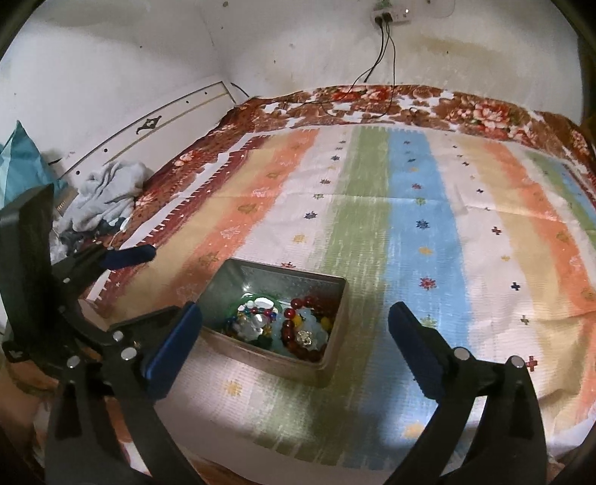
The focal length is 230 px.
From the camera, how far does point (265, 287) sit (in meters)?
0.274

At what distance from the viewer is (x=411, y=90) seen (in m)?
0.781

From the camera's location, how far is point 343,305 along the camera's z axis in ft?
0.650

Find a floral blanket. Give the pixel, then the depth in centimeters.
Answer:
[372,98], 85.4 centimeters

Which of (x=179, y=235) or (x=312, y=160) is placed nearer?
(x=179, y=235)

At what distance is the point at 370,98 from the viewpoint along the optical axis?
2.827 feet

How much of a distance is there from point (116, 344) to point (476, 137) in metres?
0.920

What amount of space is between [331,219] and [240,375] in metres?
0.274

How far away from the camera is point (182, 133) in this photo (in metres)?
0.901

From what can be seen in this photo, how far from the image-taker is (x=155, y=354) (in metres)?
0.065

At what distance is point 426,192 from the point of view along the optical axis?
38.6 cm

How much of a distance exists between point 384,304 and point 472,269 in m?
0.142

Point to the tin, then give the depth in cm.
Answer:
(266,359), 17.6 cm

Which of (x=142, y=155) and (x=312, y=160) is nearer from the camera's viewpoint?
(x=312, y=160)

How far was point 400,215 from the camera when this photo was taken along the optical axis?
0.358 meters

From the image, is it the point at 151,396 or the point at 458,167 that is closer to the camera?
the point at 151,396

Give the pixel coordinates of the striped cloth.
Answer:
(410, 208)

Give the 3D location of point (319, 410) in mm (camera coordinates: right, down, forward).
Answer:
(21, 162, 181)

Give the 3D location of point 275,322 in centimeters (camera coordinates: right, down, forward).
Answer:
(-2.4, 8.9, 24.7)

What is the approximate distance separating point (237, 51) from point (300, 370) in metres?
1.473
